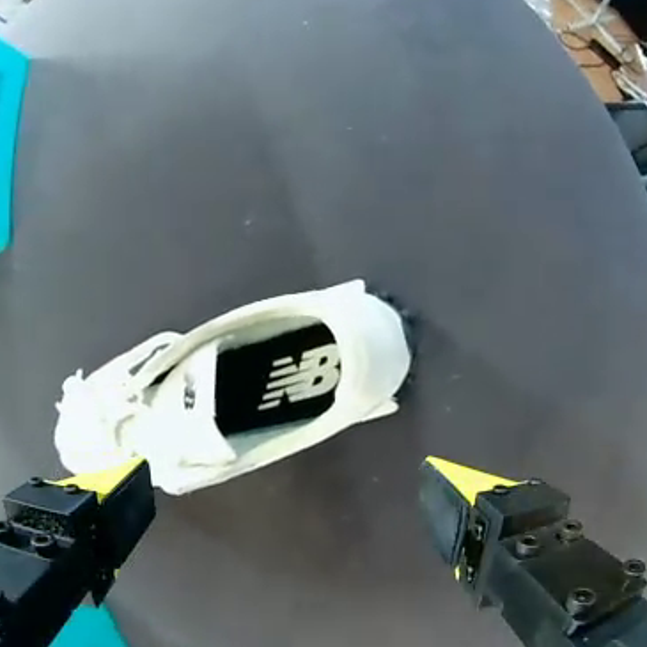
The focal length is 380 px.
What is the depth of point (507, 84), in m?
0.232
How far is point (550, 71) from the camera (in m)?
0.221
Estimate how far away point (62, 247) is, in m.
0.332
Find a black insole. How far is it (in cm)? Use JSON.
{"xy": [280, 380], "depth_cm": 23.0}
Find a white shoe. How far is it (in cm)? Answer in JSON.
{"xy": [233, 383], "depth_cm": 23.8}
